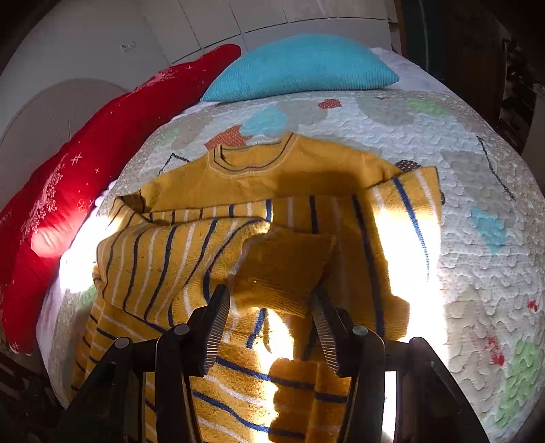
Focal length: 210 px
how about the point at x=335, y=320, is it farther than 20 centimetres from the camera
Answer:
No
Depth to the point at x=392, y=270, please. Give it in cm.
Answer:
The camera is 13.1 centimetres from the point at x=392, y=270.
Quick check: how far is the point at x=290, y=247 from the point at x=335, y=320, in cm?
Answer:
roughly 6.8 centimetres
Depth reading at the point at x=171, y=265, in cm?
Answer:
18.1 centimetres from the camera.
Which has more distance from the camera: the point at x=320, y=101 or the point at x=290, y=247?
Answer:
The point at x=320, y=101 is more distant.
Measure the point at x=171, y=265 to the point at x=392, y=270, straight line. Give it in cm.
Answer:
My estimate is 18.9 centimetres.
